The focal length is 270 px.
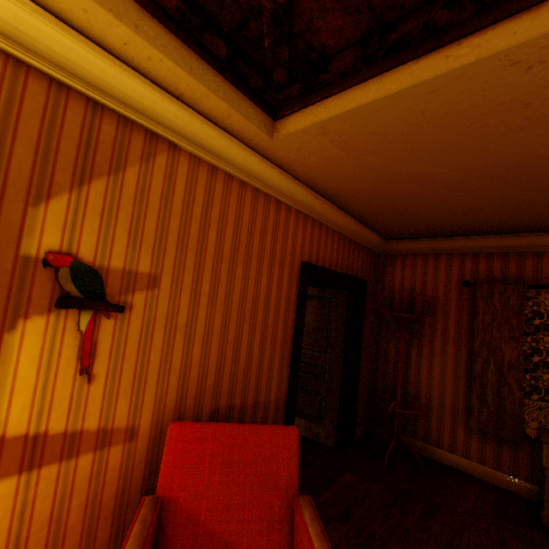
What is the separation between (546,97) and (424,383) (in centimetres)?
379

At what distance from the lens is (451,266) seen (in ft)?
13.4

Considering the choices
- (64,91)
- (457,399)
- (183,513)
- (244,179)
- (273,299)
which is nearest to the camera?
(64,91)

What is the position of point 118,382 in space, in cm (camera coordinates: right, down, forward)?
(-93, 64, 164)

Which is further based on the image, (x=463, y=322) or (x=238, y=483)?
(x=463, y=322)

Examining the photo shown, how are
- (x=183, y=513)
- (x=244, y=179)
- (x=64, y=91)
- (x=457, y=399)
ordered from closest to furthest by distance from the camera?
(x=64, y=91) < (x=183, y=513) < (x=244, y=179) < (x=457, y=399)

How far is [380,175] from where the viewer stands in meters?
2.46

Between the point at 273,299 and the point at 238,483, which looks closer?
the point at 238,483

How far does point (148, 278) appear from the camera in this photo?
5.77 feet

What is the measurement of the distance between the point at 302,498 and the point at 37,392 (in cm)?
153

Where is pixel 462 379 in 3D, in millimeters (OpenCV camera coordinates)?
(2616, 1460, 3814)

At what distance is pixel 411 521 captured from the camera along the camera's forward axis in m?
2.67

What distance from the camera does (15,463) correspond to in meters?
1.31

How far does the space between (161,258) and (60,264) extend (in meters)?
0.54

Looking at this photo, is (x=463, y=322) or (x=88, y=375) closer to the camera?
(x=88, y=375)

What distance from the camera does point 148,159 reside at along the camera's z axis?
1738mm

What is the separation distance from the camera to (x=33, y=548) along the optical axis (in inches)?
53.7

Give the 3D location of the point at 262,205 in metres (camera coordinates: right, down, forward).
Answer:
(-0.11, -0.64, 2.54)

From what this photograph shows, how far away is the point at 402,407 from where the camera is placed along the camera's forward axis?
4.25 m

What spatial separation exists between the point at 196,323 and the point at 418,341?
11.9ft

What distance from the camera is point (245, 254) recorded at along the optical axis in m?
2.39

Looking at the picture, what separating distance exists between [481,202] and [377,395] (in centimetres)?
289

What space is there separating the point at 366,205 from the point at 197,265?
2158 mm
